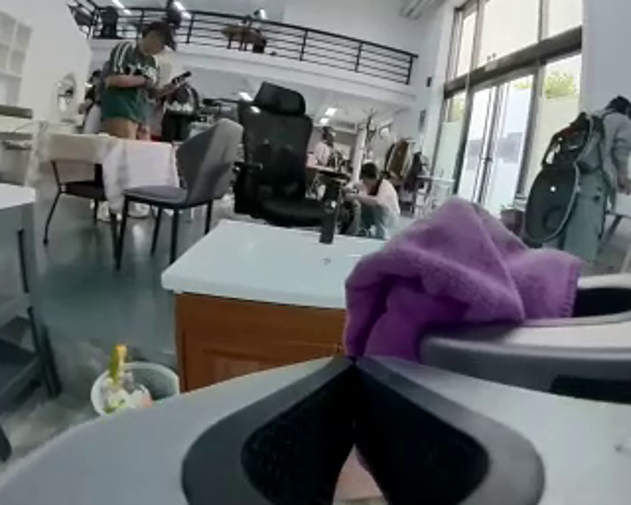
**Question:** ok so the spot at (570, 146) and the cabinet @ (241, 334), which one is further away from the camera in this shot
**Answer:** The spot at (570, 146) is the farther one.

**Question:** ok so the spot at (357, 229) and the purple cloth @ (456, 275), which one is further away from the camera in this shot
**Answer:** The spot at (357, 229) is the farther one.

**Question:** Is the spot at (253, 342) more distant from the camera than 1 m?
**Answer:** No

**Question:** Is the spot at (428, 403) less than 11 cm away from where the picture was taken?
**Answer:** Yes

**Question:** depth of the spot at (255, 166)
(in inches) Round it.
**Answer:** The depth is 60 in.

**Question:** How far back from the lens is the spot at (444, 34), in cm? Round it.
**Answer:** 442 cm from the camera.

